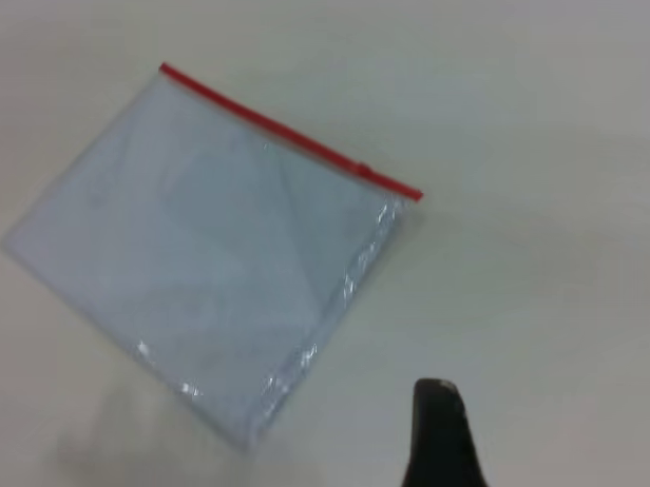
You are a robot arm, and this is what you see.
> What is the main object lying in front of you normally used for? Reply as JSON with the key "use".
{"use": "holding and protecting papers or other small items"}
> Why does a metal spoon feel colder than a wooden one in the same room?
Metal conducts heat away from your hand faster than wood does.
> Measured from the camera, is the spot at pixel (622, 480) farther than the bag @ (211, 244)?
no
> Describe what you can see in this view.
A translucent plastic pouch with a red zip closure along one edge lies at an angle on a pale, smooth surface. A dark finger, probably part of my gripper, pokes in from the bottom edge. The rest of the surface is bare.
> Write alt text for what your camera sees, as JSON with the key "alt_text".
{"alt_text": "A clear plastic zip pouch with a red closure lying on a pale surface, with a dark gripper finger at the bottom edge"}
